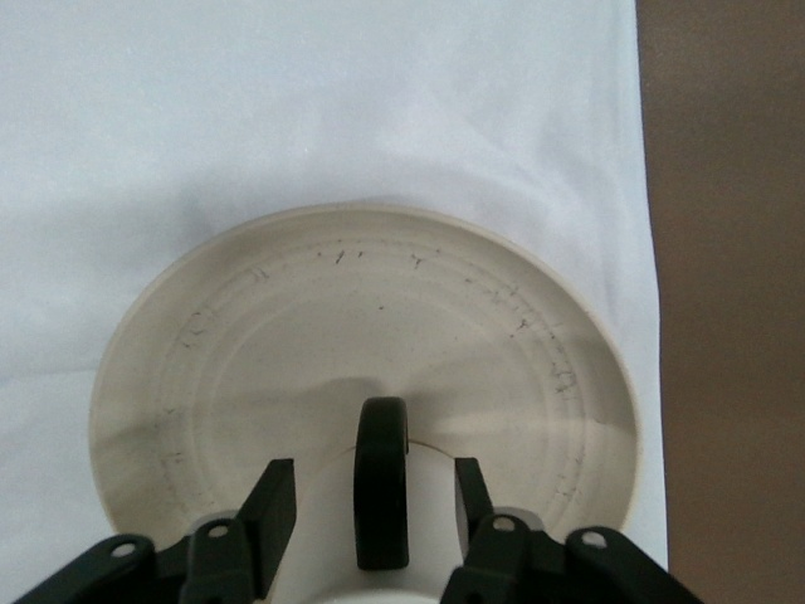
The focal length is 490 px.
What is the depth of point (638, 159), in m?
0.191
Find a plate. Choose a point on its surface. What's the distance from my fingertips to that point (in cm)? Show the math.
Where the fingertips would meet: pixel (373, 481), depth ≈ 16.4 cm
Plate: pixel (247, 359), depth ≈ 21.6 cm
Ahead = object depth − fingertip depth = 21.6 − 16.4 = 5.2 cm
Right of the fingertips ≈ -5.9 cm
Down from the fingertips ≈ -3.5 cm
Total distance = √(ahead² + right² + down²) = √(5.2² + (-5.9)² + (-3.5)²) = 8.6 cm
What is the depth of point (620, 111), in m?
0.186
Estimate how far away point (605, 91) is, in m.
0.184
